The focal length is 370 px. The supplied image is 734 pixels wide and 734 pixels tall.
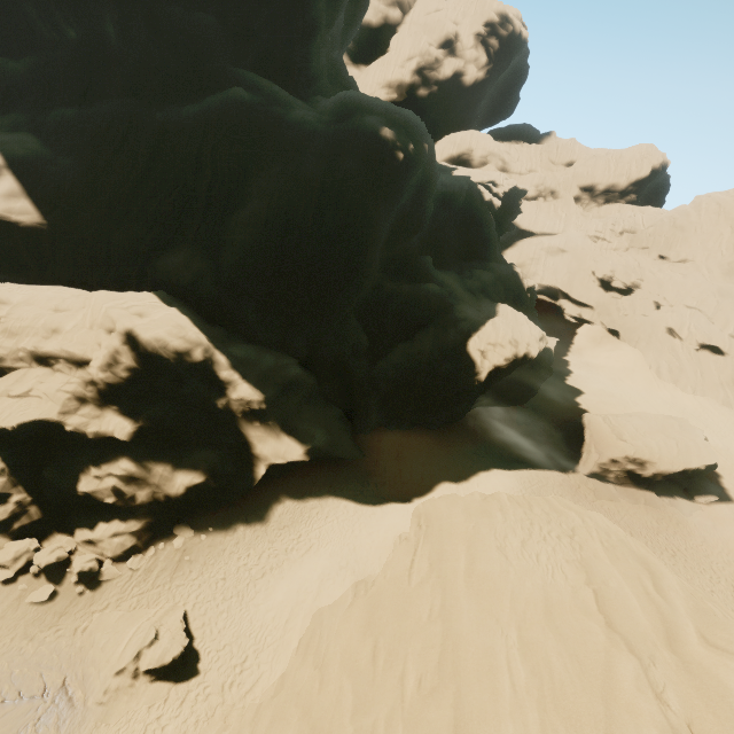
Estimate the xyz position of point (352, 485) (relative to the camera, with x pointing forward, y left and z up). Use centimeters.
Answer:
(2927, 114, -947)

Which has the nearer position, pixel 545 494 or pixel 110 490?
pixel 110 490

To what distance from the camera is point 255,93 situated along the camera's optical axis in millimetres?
32562

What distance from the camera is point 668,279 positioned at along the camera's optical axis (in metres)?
54.8

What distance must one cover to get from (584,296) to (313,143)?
173 ft

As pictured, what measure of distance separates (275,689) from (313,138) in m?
37.1

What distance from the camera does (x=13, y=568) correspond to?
58.6ft

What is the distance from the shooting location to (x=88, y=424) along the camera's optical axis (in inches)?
812

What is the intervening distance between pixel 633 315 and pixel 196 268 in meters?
61.0

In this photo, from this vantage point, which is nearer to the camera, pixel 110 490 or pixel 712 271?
pixel 110 490

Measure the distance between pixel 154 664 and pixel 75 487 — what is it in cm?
981

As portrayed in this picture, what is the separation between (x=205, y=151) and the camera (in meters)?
31.6

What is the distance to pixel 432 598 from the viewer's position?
12414 millimetres

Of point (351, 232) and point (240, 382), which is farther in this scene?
point (351, 232)

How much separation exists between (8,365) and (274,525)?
1803 centimetres

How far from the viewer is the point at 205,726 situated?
15.4 metres

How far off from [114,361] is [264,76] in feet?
106

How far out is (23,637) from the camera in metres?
16.6

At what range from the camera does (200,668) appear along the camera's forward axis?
17.2 meters

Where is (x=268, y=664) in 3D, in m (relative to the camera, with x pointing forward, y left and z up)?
(17.81, 4.76, -14.44)

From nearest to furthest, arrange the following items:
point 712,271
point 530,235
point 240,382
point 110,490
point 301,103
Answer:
1. point 110,490
2. point 240,382
3. point 301,103
4. point 712,271
5. point 530,235

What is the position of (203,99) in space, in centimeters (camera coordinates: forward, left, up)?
(3219, 1433, 2349)

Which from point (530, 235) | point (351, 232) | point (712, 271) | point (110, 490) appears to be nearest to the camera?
point (110, 490)
